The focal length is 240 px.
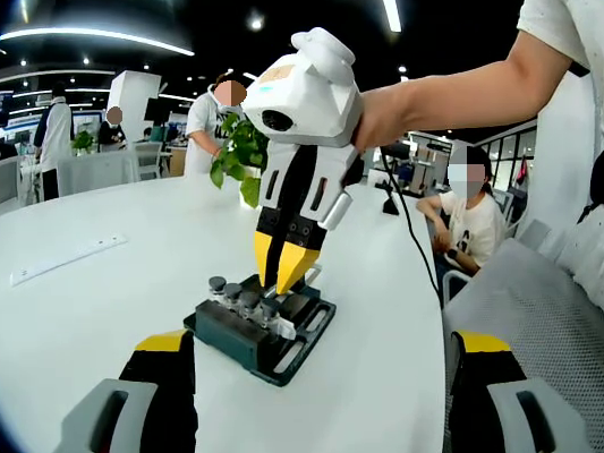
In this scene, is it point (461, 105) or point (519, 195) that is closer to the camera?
point (461, 105)

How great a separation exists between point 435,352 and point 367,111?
29.3 centimetres

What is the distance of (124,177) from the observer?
0.88 metres

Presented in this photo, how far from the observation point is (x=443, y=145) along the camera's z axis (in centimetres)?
490.0

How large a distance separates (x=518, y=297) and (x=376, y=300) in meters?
0.22

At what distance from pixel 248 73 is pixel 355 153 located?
5.76m

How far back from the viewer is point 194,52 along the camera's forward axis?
3530 millimetres

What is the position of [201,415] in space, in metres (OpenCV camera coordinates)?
(-0.090, 0.157, 0.144)

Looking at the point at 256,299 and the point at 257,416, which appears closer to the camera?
the point at 257,416

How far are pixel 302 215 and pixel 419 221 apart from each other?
890 mm

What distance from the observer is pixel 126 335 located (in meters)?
0.20

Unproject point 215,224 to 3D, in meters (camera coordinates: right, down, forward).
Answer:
(-0.213, -0.005, 0.570)

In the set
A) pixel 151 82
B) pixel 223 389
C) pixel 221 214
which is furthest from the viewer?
pixel 151 82

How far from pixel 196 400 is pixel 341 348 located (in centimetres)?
17.1

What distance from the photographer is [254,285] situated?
0.30 metres

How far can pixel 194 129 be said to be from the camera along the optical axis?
1.35 meters

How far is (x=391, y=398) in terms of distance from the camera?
182mm

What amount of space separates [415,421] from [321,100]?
28.2cm

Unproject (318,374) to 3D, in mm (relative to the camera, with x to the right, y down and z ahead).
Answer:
(15, 151, 212)

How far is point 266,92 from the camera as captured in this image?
0.14 meters

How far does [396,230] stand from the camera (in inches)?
29.81

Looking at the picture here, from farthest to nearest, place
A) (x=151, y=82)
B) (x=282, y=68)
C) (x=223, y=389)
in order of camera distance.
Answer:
(x=151, y=82)
(x=223, y=389)
(x=282, y=68)

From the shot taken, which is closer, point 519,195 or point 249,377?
point 249,377
